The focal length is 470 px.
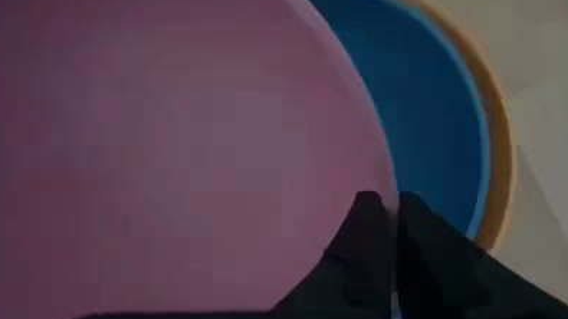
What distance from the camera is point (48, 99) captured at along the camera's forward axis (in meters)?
0.139

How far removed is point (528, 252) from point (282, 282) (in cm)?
20.0

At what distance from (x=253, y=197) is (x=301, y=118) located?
0.028 m

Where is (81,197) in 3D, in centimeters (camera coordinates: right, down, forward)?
(-5.8, 1.1, 14.7)

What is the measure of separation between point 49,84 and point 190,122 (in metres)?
0.040

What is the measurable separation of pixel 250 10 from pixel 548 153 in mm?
245

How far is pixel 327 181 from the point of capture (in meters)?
0.121

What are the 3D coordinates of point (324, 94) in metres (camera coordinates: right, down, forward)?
(0.010, -0.016, 0.112)

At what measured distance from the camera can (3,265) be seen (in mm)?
149

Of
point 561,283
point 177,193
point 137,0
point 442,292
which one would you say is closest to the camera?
point 442,292

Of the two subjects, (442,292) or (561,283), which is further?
(561,283)

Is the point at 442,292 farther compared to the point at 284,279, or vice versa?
the point at 284,279

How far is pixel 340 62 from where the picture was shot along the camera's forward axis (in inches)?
3.93

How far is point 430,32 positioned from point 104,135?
12.4 centimetres

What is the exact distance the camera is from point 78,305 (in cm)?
15.0

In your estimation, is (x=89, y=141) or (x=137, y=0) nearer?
(x=137, y=0)

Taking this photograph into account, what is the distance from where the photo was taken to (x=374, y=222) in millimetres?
86

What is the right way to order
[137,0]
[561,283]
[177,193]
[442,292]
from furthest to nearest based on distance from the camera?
[561,283] → [177,193] → [137,0] → [442,292]

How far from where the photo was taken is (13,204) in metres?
0.148

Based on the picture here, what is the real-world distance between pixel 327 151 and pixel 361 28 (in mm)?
106

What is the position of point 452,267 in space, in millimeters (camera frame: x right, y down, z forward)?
(25, 16, 67)

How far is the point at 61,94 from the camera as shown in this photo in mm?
138

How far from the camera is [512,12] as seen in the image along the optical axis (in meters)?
0.299
